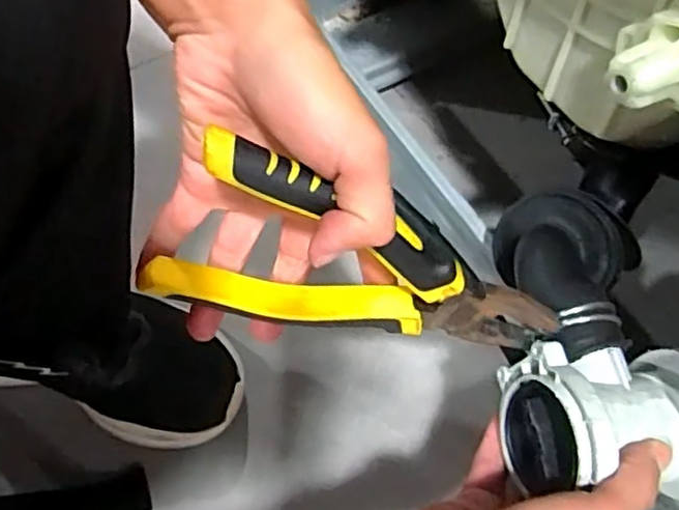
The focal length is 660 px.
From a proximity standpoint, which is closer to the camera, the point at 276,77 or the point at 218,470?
the point at 276,77

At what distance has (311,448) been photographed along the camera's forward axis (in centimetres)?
49.1

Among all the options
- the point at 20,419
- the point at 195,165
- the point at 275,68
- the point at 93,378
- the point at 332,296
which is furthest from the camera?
the point at 20,419

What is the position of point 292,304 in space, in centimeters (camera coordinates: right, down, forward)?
(-2.1, 2.2, 29.8)

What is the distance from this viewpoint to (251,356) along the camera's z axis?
0.525m

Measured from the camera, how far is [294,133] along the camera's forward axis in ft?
0.748

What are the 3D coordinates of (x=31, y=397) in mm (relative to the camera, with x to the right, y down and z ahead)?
(-244, 113, 521)

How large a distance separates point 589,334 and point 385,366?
0.214 m

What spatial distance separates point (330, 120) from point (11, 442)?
41.5 cm

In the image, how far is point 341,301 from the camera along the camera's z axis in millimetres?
302

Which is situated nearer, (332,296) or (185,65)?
(185,65)

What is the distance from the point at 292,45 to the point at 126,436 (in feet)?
1.181

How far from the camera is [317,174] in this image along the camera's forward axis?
0.793 ft

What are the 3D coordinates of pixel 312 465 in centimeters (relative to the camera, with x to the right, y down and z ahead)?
(-2.0, 15.4, 48.4)

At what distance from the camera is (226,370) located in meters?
0.488

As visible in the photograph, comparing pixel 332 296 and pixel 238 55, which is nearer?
pixel 238 55

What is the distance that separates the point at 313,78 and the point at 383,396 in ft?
1.095

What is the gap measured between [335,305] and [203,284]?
0.197 ft

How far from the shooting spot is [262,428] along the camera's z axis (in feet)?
1.644

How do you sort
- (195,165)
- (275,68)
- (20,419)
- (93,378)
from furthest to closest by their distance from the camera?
(20,419) > (93,378) > (195,165) > (275,68)

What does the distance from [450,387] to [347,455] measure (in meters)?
0.094

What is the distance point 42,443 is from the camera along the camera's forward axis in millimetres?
497

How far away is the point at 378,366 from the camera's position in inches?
20.39
